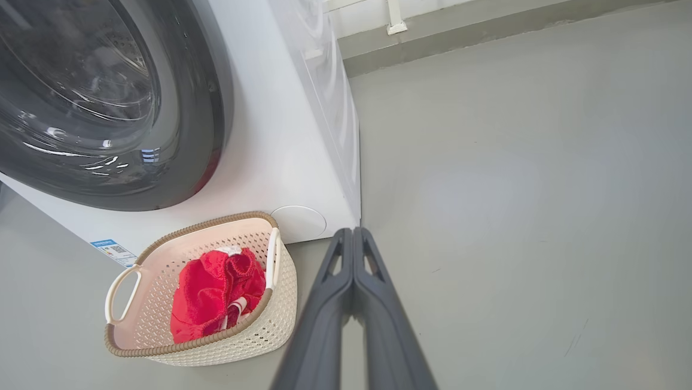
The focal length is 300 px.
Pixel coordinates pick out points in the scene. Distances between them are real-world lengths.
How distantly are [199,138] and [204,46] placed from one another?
11.4 centimetres

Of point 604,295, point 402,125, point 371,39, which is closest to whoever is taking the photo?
point 604,295

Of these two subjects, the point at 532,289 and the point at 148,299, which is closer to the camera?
the point at 532,289

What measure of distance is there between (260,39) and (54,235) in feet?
3.602

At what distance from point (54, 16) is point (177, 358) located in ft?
1.430

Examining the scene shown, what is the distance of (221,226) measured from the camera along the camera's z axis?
1.688 feet

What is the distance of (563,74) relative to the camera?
713 mm

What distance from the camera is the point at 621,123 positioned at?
557 mm

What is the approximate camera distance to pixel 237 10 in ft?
0.925

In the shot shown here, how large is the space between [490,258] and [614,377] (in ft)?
0.621

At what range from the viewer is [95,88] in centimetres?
38.1

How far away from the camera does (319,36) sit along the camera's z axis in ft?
1.562

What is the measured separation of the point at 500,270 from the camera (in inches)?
17.10

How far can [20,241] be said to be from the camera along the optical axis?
970 millimetres

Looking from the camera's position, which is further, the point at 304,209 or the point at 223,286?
the point at 304,209

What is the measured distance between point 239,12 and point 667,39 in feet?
3.387

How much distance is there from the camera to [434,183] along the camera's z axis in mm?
594

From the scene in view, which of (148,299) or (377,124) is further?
(377,124)

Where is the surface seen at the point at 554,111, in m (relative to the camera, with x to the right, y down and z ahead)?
(0.461, -0.184, 0.633)

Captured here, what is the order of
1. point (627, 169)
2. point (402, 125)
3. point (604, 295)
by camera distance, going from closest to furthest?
point (604, 295), point (627, 169), point (402, 125)

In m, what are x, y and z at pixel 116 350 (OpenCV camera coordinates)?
(-0.324, 0.221, 0.401)

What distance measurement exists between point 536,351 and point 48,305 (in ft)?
3.394

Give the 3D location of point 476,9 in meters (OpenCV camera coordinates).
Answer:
(0.432, -0.610, 0.938)
